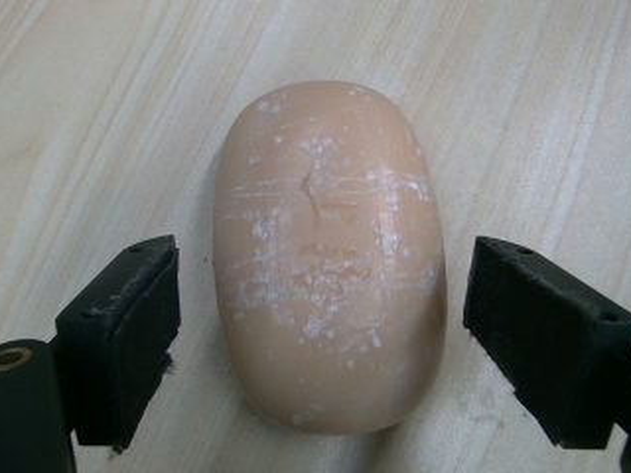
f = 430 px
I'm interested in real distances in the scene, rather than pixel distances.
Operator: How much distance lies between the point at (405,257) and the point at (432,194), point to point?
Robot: 2.2cm
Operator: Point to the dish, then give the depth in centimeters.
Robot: I don't see any dish in this image.
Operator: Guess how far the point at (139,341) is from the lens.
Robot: That's 7.2cm.
